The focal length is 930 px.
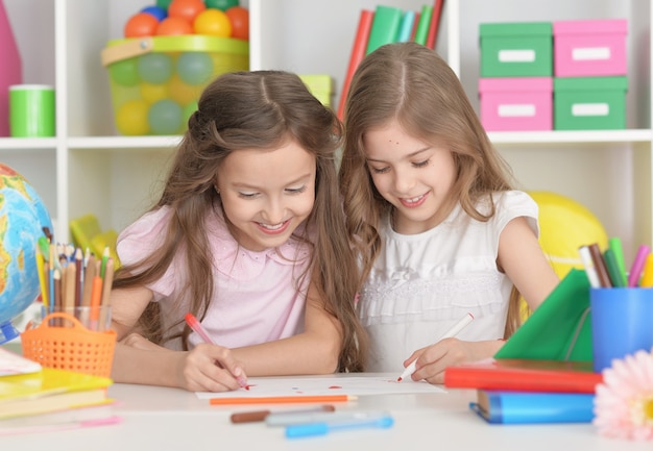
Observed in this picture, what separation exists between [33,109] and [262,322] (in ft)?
3.87

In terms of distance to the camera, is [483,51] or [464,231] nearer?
[464,231]

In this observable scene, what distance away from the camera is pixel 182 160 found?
1.50m

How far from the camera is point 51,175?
276 centimetres

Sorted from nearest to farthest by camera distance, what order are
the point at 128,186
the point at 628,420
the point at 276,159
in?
the point at 628,420
the point at 276,159
the point at 128,186

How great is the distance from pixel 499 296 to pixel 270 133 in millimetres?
479

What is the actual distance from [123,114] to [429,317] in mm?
1268

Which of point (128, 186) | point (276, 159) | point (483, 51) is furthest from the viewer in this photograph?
point (128, 186)

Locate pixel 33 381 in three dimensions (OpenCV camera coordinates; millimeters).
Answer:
(-289, 154, 916)

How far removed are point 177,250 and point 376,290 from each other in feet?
1.13

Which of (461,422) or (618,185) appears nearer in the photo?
(461,422)

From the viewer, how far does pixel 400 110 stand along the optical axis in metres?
1.47

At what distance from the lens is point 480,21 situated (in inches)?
104

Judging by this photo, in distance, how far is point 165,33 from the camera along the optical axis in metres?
2.45

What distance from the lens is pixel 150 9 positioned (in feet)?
8.38

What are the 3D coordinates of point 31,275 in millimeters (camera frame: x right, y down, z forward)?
(-385, 65, 1211)

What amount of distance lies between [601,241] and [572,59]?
18.0 inches

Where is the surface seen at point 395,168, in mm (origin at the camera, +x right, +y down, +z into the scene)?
(109, -90, 1455)

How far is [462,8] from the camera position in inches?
105

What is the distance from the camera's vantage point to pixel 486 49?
2.33m

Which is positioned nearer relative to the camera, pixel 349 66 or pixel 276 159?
pixel 276 159

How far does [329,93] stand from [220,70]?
295 millimetres

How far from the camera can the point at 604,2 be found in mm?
2619
